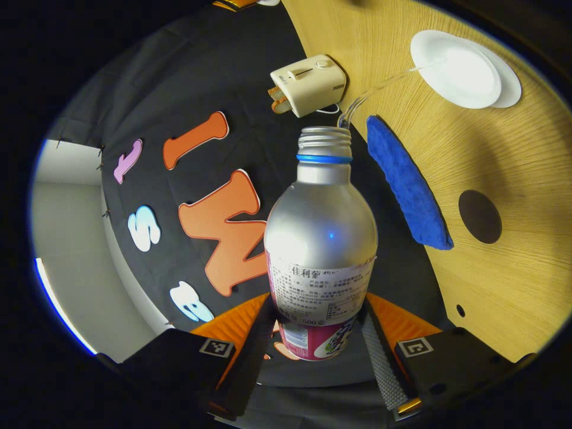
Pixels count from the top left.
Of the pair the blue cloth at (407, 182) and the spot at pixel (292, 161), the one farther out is the spot at pixel (292, 161).
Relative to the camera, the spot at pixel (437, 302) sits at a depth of 41 centimetres.
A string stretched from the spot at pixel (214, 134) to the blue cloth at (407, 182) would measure 60 centimetres.
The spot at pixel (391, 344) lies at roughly 6 centimetres from the camera.
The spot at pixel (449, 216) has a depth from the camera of 25 centimetres.
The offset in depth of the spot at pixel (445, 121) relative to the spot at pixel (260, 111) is -39 centimetres.
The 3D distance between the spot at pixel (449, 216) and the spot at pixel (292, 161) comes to 46 centimetres.
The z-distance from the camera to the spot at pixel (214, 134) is 57 centimetres.
